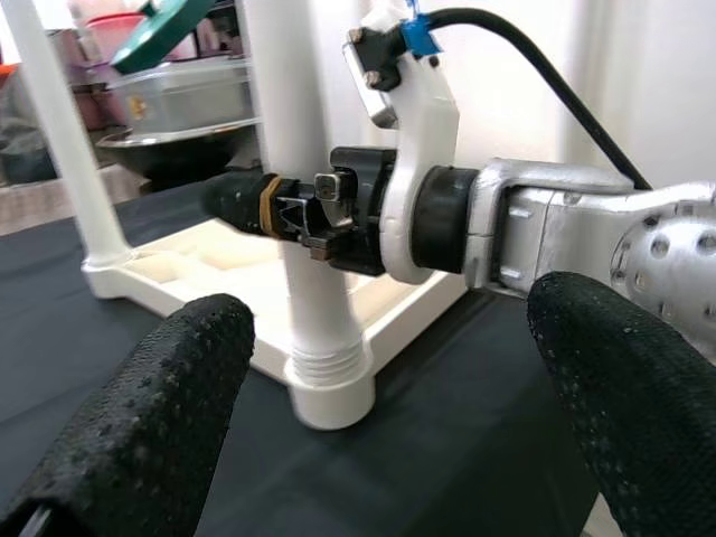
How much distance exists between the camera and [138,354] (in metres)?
0.071

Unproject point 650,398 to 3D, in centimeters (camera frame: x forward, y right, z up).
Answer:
(6.5, 4.2, -1.9)

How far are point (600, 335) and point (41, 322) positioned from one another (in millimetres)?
496

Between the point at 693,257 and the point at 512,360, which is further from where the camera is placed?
the point at 512,360

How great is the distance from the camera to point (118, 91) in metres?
0.956

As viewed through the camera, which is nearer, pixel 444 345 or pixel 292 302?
pixel 292 302

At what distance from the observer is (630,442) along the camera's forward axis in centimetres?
6.9

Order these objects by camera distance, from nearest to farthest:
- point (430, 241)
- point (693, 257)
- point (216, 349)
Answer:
point (216, 349)
point (693, 257)
point (430, 241)

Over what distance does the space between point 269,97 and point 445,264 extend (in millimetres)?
113

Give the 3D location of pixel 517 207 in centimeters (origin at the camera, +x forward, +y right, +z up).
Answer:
(17.0, 5.8, 2.2)

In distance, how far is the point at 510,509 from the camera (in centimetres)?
21.6

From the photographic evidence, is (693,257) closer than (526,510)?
Yes

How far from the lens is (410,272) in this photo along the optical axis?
195 millimetres

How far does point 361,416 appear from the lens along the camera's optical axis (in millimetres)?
274

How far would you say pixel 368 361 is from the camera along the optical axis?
0.277m

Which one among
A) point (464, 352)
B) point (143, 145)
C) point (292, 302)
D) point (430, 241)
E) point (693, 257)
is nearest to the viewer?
point (693, 257)

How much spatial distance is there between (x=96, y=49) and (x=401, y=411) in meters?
1.161

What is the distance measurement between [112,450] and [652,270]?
6.06 inches

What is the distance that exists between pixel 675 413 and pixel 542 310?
0.116 ft

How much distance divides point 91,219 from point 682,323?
1.601 feet

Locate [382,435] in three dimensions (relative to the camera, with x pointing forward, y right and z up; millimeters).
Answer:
(261, 12, -98)

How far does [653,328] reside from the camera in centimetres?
7.2

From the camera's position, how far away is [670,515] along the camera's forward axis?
0.062 meters
